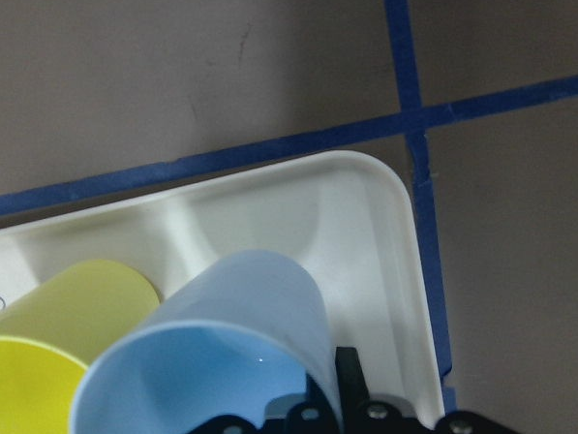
[INFO] point-to-point distance the surface at (x=135, y=386)–the surface at (x=357, y=297): 12.0 cm
[INFO] the surface at (x=464, y=428) depth estimate: 10.3 cm
[INFO] the surface at (x=135, y=267) range from camera: 22.7 cm
[INFO] camera depth of the surface at (x=173, y=258): 22.5 cm
